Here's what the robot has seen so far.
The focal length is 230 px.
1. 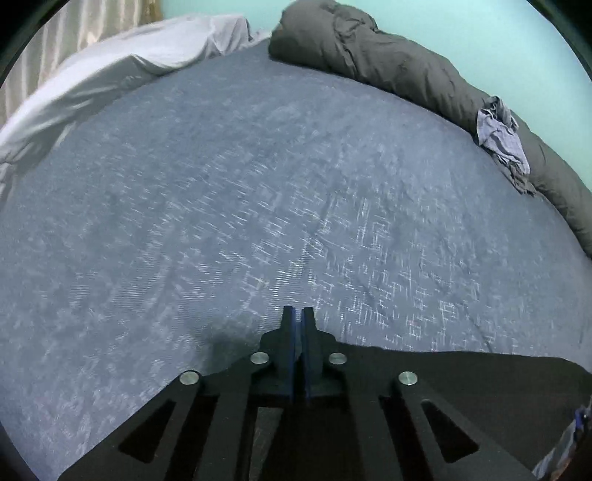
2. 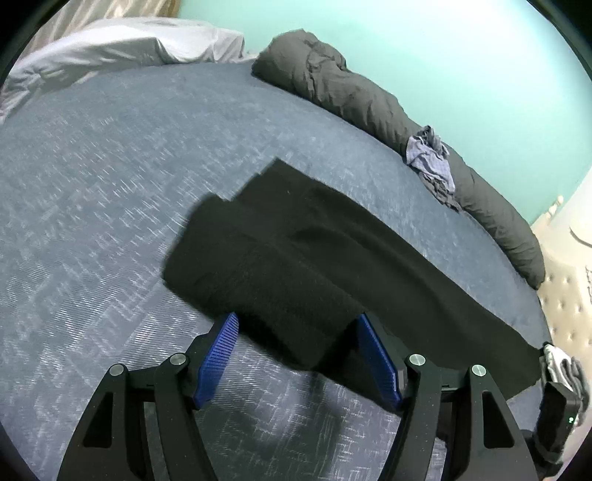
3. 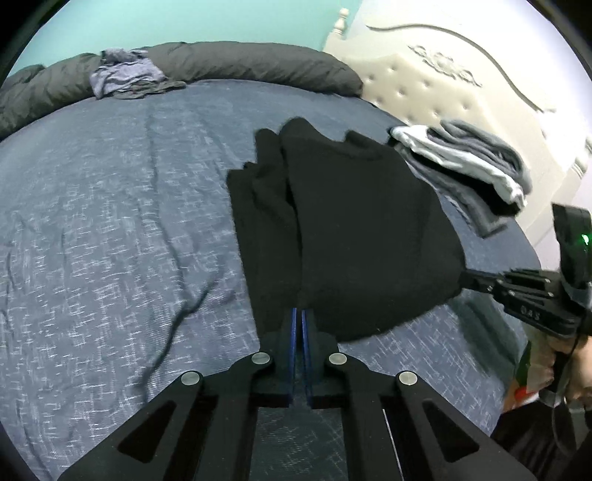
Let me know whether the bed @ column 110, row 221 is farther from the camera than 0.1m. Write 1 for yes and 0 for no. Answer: 1
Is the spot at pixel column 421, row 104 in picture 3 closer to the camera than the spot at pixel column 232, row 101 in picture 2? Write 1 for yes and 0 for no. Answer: 0
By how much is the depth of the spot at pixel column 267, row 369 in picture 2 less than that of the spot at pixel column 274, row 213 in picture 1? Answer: 0.061m.
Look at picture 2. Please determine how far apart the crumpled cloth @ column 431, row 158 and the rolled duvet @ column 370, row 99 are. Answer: 0.295m.
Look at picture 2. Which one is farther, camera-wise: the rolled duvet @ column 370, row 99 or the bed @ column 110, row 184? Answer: The rolled duvet.
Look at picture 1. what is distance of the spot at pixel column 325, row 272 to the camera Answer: 0.176m.
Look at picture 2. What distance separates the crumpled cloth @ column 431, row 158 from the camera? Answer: 0.654m.
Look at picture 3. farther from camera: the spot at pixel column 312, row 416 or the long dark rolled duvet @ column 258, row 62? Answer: The long dark rolled duvet @ column 258, row 62.
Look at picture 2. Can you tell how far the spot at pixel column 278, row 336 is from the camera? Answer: 0.134m.
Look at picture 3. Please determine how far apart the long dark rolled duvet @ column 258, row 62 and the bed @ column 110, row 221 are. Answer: 0.826m.
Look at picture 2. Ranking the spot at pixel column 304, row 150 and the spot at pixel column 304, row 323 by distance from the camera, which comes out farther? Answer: The spot at pixel column 304, row 150.
